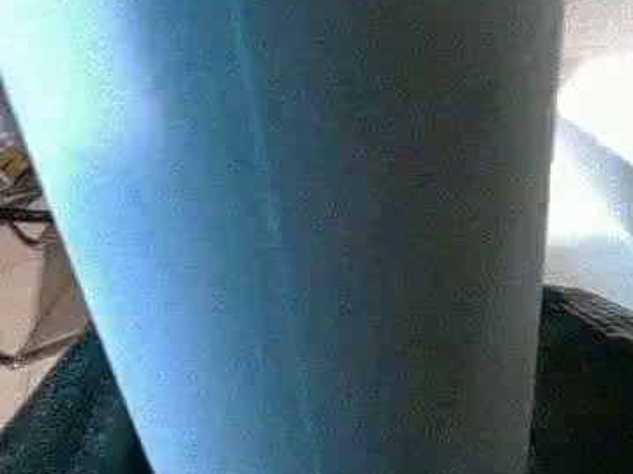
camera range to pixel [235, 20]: 4.2 cm.
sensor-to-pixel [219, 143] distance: 4.6 cm.
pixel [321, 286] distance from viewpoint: 5.2 cm.
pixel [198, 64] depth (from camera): 4.4 cm.
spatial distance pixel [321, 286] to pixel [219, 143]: 1.3 cm.
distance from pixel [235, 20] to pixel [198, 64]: 0.4 cm.
